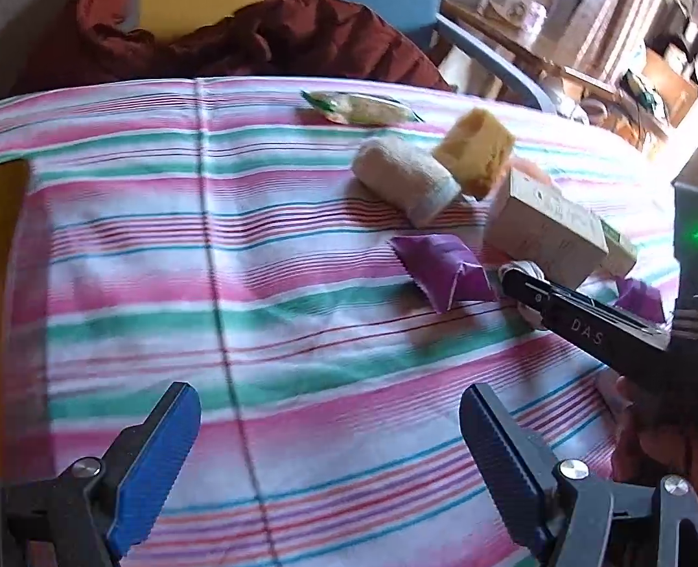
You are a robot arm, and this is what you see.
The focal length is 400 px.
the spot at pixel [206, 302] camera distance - 8.2 inches.
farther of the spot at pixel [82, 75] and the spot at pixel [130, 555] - The spot at pixel [82, 75].
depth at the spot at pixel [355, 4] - 20.0 inches.
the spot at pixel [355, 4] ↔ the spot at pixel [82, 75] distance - 17.8 inches.
